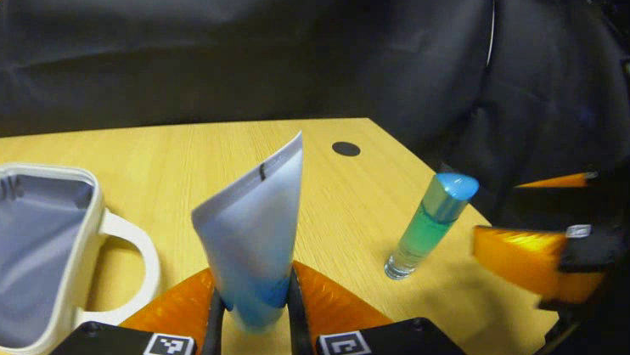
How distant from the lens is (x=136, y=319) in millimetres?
73

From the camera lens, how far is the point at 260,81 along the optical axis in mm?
475

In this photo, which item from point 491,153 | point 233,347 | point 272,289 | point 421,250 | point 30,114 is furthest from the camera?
point 491,153

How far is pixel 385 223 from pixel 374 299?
12.1 centimetres

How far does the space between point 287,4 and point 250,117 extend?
26.7 centimetres

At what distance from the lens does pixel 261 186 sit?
8.0 cm

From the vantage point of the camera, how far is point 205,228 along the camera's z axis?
76mm

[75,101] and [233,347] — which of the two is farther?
[75,101]

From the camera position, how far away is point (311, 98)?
1.760 feet

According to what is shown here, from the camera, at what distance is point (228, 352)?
0.556 feet

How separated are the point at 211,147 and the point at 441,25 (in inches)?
24.52

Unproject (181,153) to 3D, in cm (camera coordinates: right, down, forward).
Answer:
(-21.6, -4.2, 39.7)

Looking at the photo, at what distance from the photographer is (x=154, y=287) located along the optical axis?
177mm

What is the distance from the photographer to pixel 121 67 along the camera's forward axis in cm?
35.1

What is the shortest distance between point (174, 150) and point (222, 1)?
313 mm

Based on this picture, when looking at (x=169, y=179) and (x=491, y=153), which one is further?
(x=491, y=153)

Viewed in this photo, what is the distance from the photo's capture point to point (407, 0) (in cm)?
45.4

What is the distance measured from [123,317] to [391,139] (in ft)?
1.80

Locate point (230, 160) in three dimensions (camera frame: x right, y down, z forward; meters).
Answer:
(-0.132, -0.030, 0.406)

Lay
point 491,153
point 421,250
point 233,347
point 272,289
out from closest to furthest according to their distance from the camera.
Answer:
point 272,289 → point 233,347 → point 421,250 → point 491,153

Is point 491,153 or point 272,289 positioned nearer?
point 272,289

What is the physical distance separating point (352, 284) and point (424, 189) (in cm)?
23.0

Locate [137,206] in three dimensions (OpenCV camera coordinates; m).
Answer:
(-0.220, 0.048, 0.284)
